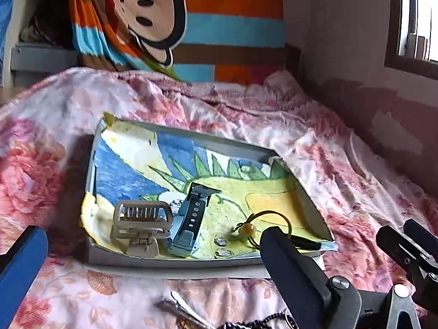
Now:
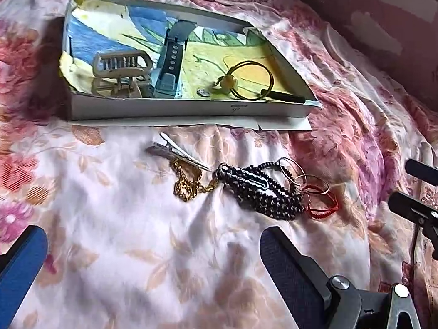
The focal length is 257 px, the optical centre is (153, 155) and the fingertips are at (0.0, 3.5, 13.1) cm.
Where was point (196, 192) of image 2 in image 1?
out of view
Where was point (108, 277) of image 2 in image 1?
out of view
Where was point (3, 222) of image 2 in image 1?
out of view
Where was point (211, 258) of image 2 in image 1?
out of view
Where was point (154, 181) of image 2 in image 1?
out of view
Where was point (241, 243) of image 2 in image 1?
out of view
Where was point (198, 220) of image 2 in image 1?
out of view
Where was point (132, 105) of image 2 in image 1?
[148, 263]
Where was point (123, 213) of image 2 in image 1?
out of view
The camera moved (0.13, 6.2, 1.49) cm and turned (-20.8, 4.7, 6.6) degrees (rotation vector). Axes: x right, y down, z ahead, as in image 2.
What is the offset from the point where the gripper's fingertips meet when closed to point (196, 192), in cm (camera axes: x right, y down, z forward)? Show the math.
Match in image 1: out of view, so can't triangulate
Depth ≈ 21.7 cm
Right of the camera = (x - centre x) * depth / focal length = (196 - 153) * 21.7 / 257 = 3.6 cm
Down from the camera = (y - centre y) * depth / focal length = (192 - 155) * 21.7 / 257 = 3.1 cm
Offset = (right, down, depth) - fingertips = (3.6, 3.1, 21.7) - (0.0, 3.5, 13.1) = (3.6, -0.4, 8.6) cm
Between the fingers? no
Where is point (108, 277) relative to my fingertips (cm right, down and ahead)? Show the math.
Match in image 1: out of view, so can't triangulate
Depth ≈ 14.6 cm
Right of the camera ≈ -2.8 cm
Down from the camera ≈ 7.6 cm
Offset = (right, down, depth) - fingertips = (-2.8, 7.6, 14.6) - (0.0, 3.5, 13.1) = (-2.8, 4.1, 1.5) cm
Between the fingers? no
